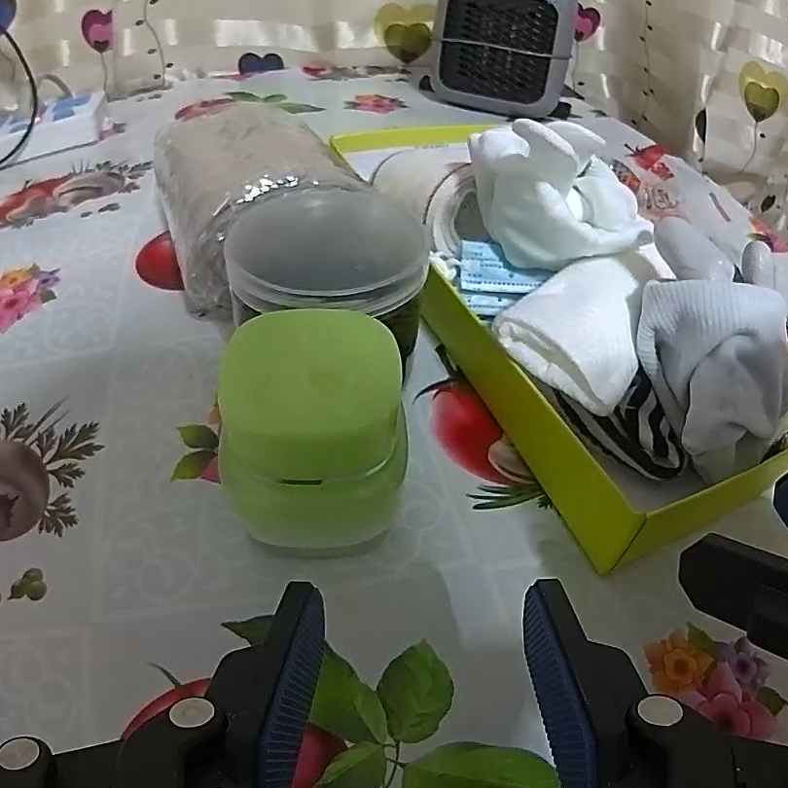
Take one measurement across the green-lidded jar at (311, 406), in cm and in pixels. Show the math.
Real span ≈ 6.9 cm
Edge pixels: (310, 308), (314, 553)
Span in the image = √((314 − 310)² + (553 − 308)²) = 245 px
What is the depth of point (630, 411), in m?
0.204
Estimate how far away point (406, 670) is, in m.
0.161
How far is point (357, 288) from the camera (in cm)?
17.6
